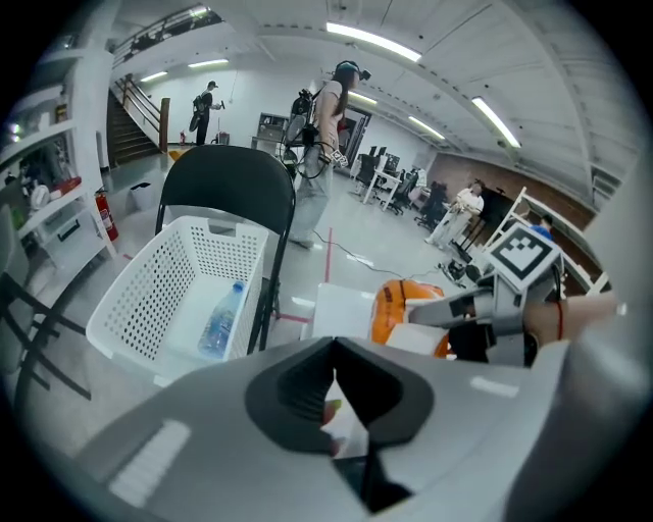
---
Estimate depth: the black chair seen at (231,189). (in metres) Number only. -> 0.35
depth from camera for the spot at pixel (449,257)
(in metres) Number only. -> 2.57
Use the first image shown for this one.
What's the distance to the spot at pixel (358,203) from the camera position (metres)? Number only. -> 3.05
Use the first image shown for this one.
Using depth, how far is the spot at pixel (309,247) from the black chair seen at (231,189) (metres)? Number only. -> 1.07
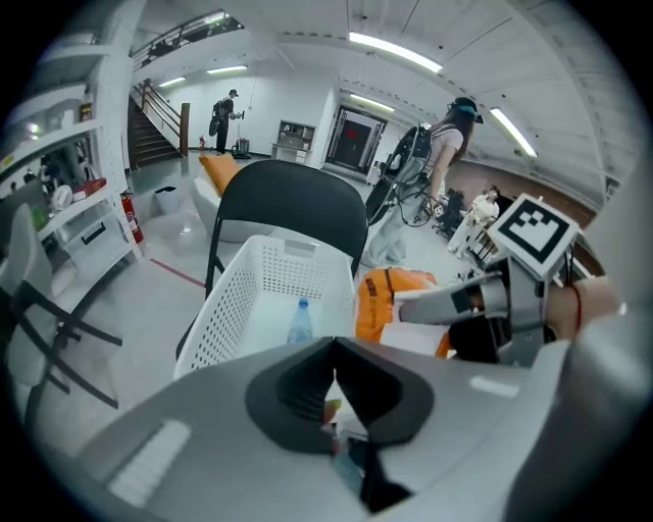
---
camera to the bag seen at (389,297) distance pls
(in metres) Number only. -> 0.17
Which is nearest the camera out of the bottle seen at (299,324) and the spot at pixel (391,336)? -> spot at pixel (391,336)
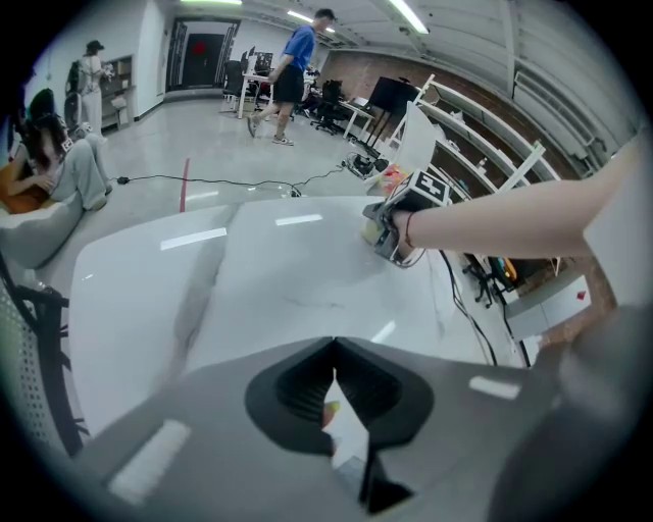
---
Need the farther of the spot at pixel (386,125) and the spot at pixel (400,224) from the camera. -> spot at pixel (386,125)
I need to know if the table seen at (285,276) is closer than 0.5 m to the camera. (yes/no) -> yes
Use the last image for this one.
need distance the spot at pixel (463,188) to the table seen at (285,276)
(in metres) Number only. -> 2.81
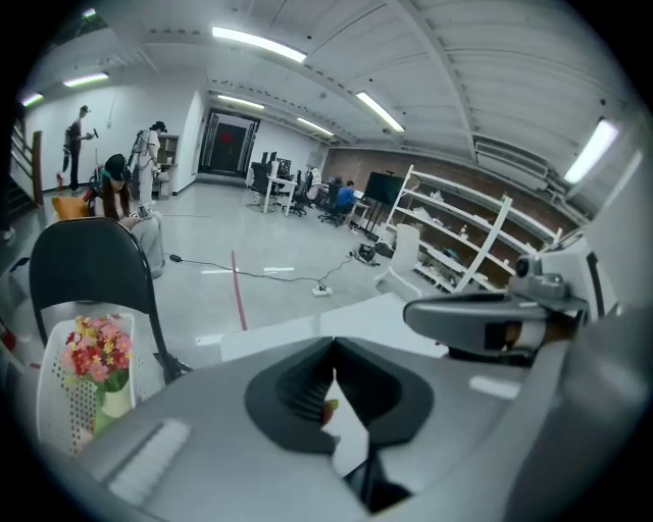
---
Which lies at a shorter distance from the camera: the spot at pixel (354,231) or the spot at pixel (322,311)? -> spot at pixel (322,311)
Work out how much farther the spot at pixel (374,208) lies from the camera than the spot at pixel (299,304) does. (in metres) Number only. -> 2.78
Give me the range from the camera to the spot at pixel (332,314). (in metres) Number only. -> 0.66
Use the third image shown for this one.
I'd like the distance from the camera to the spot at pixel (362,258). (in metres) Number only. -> 0.35
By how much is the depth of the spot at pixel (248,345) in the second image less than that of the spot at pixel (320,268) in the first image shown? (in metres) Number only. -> 0.91
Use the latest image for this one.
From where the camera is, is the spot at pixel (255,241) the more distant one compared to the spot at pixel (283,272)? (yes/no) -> yes
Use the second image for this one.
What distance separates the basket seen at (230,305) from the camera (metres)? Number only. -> 0.28
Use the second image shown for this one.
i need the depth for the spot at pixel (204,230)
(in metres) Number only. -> 1.19
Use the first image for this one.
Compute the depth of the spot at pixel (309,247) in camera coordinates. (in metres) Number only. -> 1.42
